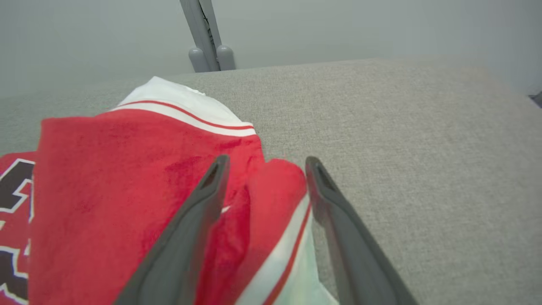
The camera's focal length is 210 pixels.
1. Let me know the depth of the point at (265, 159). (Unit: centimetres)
17.7 cm
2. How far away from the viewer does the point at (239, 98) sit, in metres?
0.229 m
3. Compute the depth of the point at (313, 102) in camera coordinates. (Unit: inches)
8.6 in
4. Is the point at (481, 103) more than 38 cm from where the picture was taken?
no
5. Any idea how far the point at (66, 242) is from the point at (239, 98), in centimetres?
18.0 cm
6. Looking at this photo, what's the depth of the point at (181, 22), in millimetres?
464 mm
